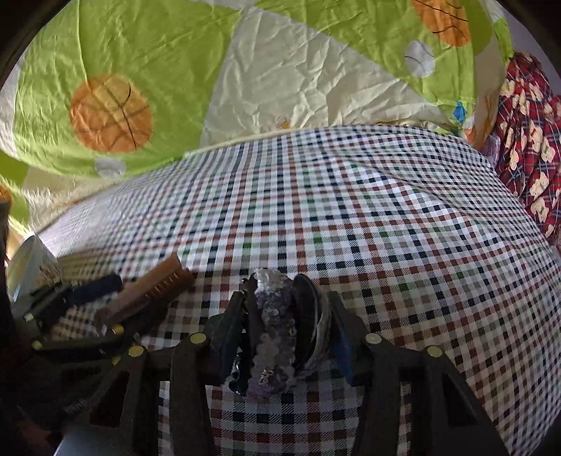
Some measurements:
Query: Say how far the beaded hair clip located at 274,322 is from the spot at pixel 443,362.
Result: 7.7cm.
Query: delta depth the beaded hair clip located at 274,322 vs the spot at pixel 443,362?
Result: 4.6cm.
Query: How much farther into the scene does the spot at pixel 195,186 lie than the spot at pixel 273,374?
Result: 15.9cm.
Query: I need to know if the spot at pixel 155,117 is closer than 40cm to the camera.
Result: Yes.
Query: Now determine: the spot at pixel 349,353 or the spot at pixel 117,275, which is farther from the camera?
Result: The spot at pixel 117,275.
Query: What's the distance between the spot at pixel 349,353 and the spot at pixel 273,374?
Result: 3.9cm.
Query: Estimate how far from the lens the spot at pixel 160,104 is.
Result: 22.3cm.
